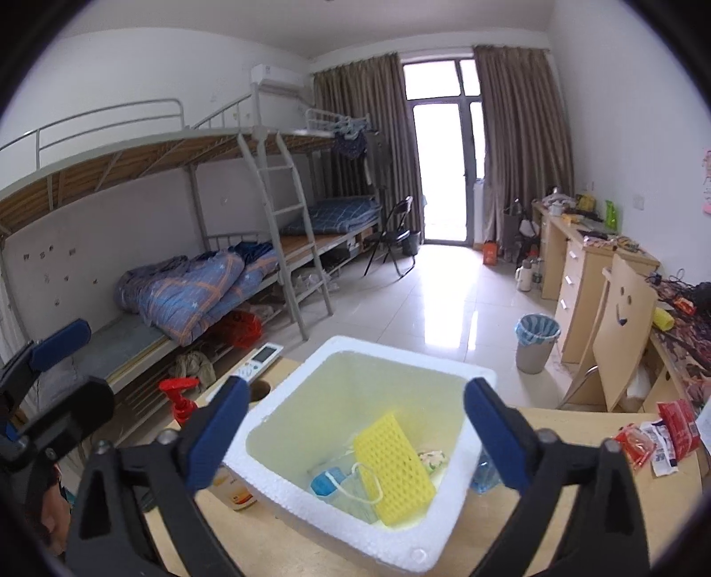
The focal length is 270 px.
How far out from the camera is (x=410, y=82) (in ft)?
8.664

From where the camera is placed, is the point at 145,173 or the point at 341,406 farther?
the point at 145,173

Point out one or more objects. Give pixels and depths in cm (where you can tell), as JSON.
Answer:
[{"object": "white foam box", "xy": [432, 530], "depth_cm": 10.5}, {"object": "yellow foam net", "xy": [396, 466]}, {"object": "wooden table", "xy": [555, 526]}]

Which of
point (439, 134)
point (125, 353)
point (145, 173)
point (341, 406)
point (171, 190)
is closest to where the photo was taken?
point (341, 406)

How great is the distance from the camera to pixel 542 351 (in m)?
1.197

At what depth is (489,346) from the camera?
62.42 inches

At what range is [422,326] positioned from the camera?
1903mm

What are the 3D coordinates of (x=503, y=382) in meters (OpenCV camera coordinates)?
(0.814, 0.442, 1.299)

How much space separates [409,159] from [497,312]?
88.15 inches

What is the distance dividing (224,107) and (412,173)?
238.9 cm

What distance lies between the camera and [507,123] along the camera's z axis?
2255 millimetres

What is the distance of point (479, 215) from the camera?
307.6 centimetres

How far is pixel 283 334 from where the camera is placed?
1.971 m

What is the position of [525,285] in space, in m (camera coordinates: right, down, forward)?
(1.540, -0.155, 2.125)

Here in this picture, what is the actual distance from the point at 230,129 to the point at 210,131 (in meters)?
0.148

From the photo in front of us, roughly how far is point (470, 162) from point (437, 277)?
1627 millimetres

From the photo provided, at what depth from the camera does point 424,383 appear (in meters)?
0.236

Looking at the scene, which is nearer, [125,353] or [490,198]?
[125,353]
